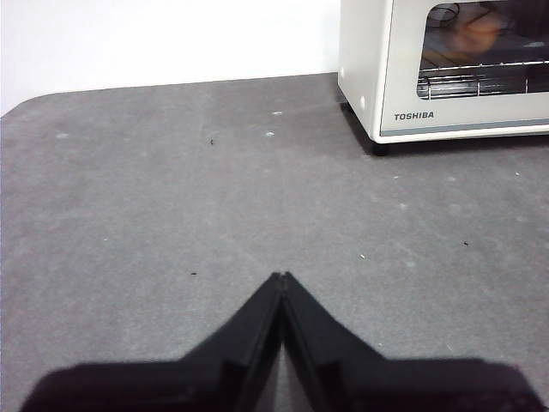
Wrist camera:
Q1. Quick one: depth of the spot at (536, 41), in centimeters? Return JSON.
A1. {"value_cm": 37.2}

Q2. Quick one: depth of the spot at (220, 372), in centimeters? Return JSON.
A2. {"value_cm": 5.5}

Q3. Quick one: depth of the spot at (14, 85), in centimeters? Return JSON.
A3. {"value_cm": 69.4}

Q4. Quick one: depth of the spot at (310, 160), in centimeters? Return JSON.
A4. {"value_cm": 44.5}

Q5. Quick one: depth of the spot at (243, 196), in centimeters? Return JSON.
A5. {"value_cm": 38.9}

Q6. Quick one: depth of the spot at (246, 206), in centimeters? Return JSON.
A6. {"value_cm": 37.4}

